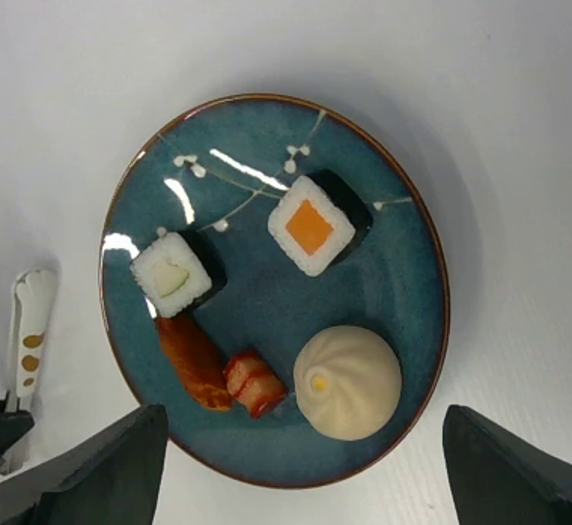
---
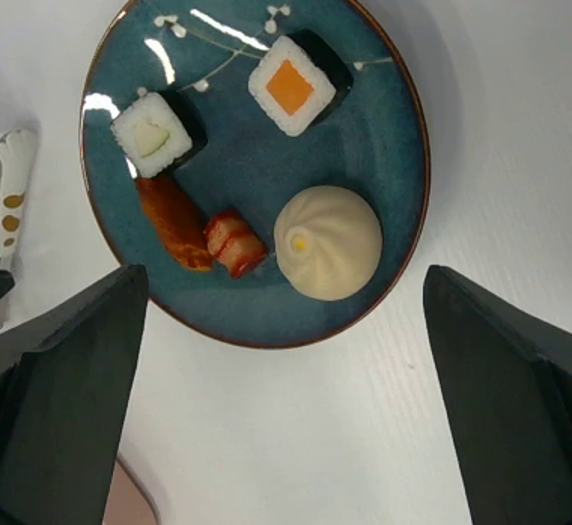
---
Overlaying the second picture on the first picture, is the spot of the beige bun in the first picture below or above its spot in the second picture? Below.
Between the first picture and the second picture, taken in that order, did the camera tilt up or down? Down.
